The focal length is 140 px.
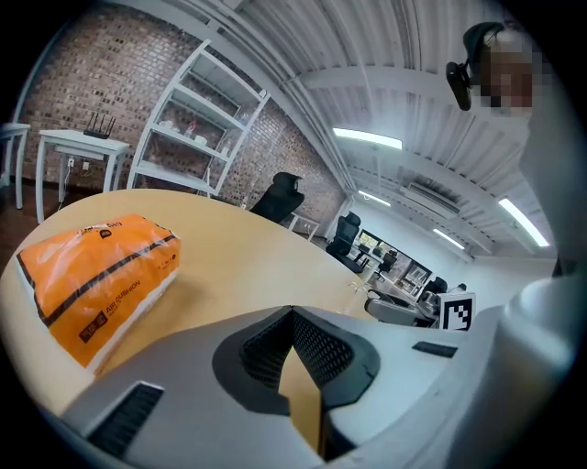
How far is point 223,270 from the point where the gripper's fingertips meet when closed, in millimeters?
174

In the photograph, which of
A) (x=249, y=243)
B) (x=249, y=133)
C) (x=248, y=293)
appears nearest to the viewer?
(x=248, y=293)

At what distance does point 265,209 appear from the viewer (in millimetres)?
1136

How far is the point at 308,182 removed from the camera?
3419mm

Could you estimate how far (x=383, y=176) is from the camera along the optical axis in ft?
10.731

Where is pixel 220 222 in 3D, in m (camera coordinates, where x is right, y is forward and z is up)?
(-0.228, 0.418, 0.037)

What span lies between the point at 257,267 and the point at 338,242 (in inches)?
70.27

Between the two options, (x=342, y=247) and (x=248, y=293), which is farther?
(x=342, y=247)

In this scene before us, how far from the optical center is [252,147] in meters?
2.002

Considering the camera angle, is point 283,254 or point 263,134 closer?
point 283,254

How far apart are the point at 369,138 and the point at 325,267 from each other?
208.7 centimetres

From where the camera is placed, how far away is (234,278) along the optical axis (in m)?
0.228

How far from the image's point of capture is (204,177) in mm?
1680

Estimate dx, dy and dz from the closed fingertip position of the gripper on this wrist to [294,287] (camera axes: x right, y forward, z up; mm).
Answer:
(0, 193, -69)

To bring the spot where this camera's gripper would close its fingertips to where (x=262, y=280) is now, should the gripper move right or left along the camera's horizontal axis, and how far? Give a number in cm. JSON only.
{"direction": "left", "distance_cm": 6.5}

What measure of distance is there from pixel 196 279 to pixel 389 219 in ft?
17.155

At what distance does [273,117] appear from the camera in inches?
76.09

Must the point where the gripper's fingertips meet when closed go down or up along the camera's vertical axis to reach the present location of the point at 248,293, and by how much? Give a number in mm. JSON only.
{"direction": "down", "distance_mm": 46}

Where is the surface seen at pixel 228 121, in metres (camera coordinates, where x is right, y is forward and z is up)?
(-0.651, 1.139, 1.176)

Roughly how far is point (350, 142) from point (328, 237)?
3509 mm

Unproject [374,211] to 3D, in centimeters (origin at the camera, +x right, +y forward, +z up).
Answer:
(291.4, 439.4, 79.0)

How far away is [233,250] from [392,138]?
84.52 inches

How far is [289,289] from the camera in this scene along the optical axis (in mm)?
285

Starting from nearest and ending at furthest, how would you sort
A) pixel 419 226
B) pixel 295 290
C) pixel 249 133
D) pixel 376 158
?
1. pixel 295 290
2. pixel 249 133
3. pixel 376 158
4. pixel 419 226

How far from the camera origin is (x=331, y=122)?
2.412m

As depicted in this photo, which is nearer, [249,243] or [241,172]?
[249,243]

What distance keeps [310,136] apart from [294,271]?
10.360ft
